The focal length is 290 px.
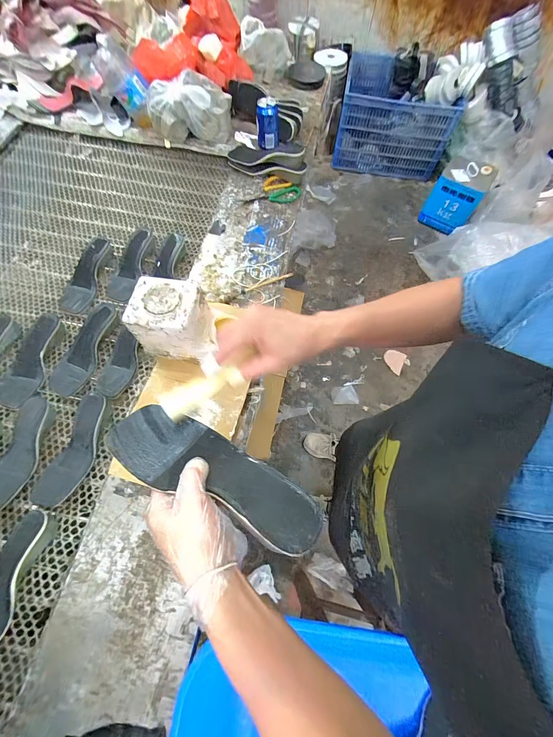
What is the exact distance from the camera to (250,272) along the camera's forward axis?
759mm

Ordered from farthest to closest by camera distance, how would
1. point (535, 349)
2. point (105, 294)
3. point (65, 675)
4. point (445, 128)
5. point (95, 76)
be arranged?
point (445, 128) → point (95, 76) → point (105, 294) → point (65, 675) → point (535, 349)

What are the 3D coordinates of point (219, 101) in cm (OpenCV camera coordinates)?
(-17.0, -79.9, 86.4)

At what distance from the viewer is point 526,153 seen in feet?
5.738

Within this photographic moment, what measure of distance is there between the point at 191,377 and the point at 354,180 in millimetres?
2070

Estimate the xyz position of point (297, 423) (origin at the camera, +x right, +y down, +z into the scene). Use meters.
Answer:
(0.096, 0.258, 1.349)

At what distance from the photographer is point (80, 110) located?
0.939m

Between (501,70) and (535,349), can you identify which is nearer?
(535,349)

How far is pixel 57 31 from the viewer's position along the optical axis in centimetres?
88.1

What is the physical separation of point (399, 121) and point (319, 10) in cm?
70.7

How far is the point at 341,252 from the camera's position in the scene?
5.775 feet

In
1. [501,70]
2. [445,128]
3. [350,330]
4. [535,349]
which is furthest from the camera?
[445,128]

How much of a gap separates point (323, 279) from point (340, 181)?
89.8 centimetres

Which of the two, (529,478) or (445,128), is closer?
(529,478)

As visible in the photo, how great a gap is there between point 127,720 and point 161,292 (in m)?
0.666

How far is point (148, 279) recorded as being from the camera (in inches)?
20.33

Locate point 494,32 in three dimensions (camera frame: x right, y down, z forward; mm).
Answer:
(1029, -1585, 1360)

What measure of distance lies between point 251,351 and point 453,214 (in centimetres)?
194.0

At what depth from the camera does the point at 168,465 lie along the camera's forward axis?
0.287 meters

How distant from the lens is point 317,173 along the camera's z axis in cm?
205.4

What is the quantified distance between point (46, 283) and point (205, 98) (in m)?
0.677

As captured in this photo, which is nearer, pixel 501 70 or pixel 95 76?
pixel 95 76

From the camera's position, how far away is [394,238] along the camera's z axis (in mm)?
1837
